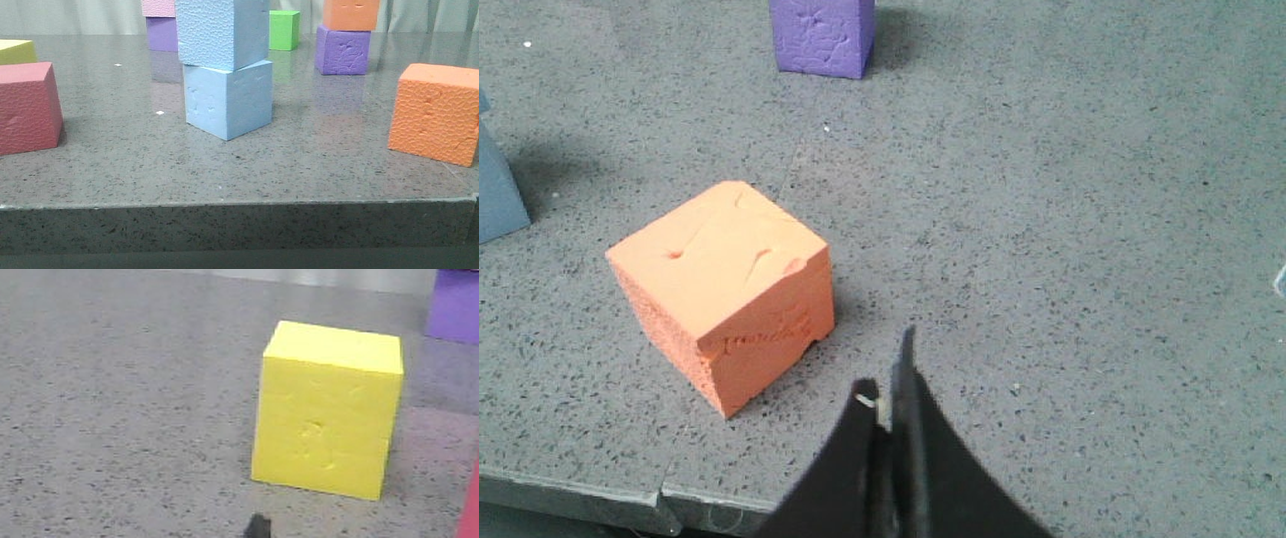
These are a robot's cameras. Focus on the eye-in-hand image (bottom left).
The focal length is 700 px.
<question>How broad is the yellow cube near (327,409)? I need it in meters.</question>
<answer>0.060</answer>
